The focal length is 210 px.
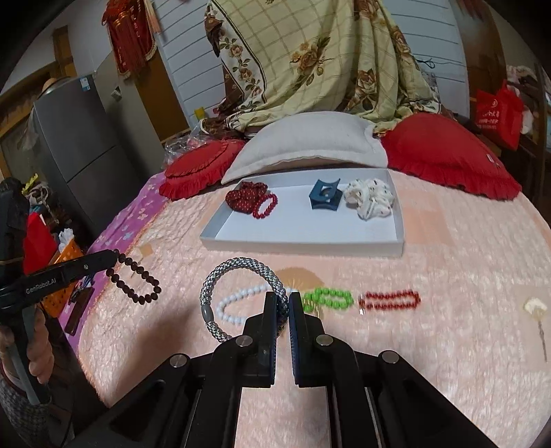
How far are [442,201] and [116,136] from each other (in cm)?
182.5

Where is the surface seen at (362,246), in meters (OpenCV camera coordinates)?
(0.114, 0.003, 0.266)

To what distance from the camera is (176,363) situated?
6.2cm

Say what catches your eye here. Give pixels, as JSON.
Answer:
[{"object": "white tray", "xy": [302, 237]}, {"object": "silver braided bangle", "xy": [238, 265]}, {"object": "brown bead bracelet", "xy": [136, 278]}]

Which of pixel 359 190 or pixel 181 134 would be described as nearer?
pixel 359 190

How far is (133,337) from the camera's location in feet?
0.903

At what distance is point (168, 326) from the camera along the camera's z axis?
0.279 m

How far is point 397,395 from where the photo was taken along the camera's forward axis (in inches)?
1.78

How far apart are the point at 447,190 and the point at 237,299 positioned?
0.449m

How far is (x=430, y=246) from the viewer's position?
0.829 feet

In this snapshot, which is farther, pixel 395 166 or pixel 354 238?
pixel 395 166

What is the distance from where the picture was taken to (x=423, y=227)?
280 mm

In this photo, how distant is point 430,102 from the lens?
63.5 cm

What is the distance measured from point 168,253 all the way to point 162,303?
13.3 cm

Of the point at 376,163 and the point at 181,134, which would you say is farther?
the point at 181,134

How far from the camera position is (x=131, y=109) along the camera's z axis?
3.803 feet

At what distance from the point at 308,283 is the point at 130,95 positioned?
1.894 meters

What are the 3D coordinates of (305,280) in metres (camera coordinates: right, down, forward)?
(0.038, 0.048, 0.281)
